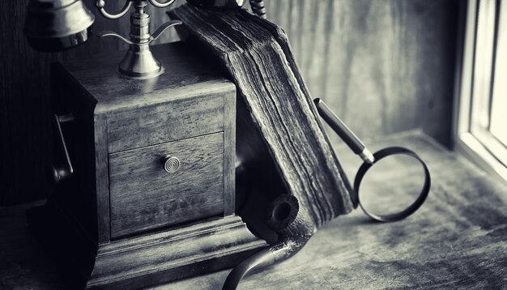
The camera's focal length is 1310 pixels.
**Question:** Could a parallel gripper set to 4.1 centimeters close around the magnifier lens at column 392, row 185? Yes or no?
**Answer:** no

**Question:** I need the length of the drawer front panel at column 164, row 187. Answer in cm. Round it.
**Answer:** Looks like 10 centimeters.

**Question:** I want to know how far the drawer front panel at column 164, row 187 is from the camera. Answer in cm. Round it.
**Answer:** 114 centimeters from the camera.

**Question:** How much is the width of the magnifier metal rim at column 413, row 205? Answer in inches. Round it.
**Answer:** Approximately 3 inches.

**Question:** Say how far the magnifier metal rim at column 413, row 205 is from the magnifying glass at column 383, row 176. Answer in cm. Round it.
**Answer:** It's about 9 centimeters.

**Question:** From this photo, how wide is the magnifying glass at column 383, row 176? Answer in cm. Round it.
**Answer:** I'd say 8 centimeters.

